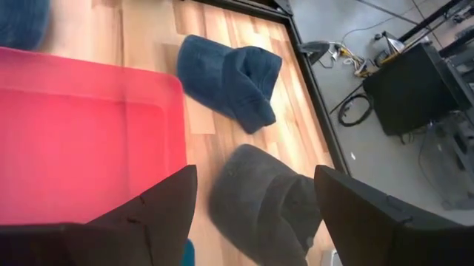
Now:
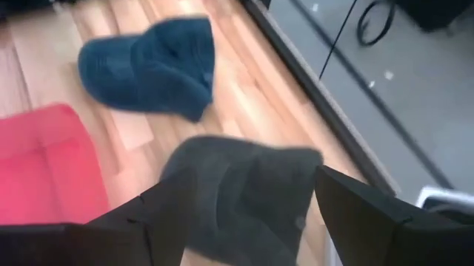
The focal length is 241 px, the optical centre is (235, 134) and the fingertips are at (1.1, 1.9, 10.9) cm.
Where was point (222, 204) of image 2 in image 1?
[267, 204]
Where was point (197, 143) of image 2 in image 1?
[251, 150]
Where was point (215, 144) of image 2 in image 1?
[265, 156]
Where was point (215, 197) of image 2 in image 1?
[262, 197]
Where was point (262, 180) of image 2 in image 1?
[296, 197]
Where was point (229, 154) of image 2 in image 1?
[274, 167]
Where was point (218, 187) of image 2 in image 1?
[266, 189]
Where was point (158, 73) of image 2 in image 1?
[246, 85]
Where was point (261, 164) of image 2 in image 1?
[301, 183]
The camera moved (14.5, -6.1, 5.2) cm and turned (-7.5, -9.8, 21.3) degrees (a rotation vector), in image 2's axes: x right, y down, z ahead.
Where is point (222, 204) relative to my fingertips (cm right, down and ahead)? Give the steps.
Match in image 1: (267, 204)
Lens distortion: small
With the camera's turn undone = (267, 204) rotated by (7.5, 9.8, -21.3) degrees = (326, 150)
Shift in x = 326 - 222 = 104 px
Pixels from centre = 326 - 235 = 91 px
Depth = (focal length * move right - pixels from centre * move ahead) / shift = (241 * 14.5 - 91 * 5.2) / 104 = (3494.5 - 473.2) / 104 = 3021.3 / 104 = 29.1 cm
Right of the camera = (x - centre x) * depth / focal length = (222 - 235) * 29.1 / 241 = -1.6 cm
Down from the camera = (y - centre y) * depth / focal length = (204 - 134) * 29.1 / 241 = 8.5 cm
From the fingertips = (right, down, depth) - fingertips = (-1.6, 8.5, 29.1) - (1.1, 1.9, 10.9) = (-2.7, 6.6, 18.2) cm
Is that point where the fingertips would close? no
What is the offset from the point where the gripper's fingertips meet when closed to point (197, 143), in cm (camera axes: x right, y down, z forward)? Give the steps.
Match in image 1: (251, 150)
Lens distortion: small
With the camera's turn undone = (251, 150) rotated by (7.5, 9.8, -21.3) degrees = (291, 104)
Shift in x = 291 - 197 = 94 px
Pixels from centre = 291 - 235 = 56 px
Depth = (focal length * move right - pixels from centre * move ahead) / shift = (241 * 14.5 - 56 * 5.2) / 94 = (3494.5 - 291.2) / 94 = 3203.3 / 94 = 34.1 cm
Right of the camera = (x - centre x) * depth / focal length = (197 - 235) * 34.1 / 241 = -5.4 cm
Down from the camera = (y - centre y) * depth / focal length = (143 - 134) * 34.1 / 241 = 1.3 cm
From the fingertips = (right, down, depth) - fingertips = (-5.4, 1.3, 34.1) - (1.1, 1.9, 10.9) = (-6.5, -0.6, 23.2) cm
Is that point where the fingertips would close? no
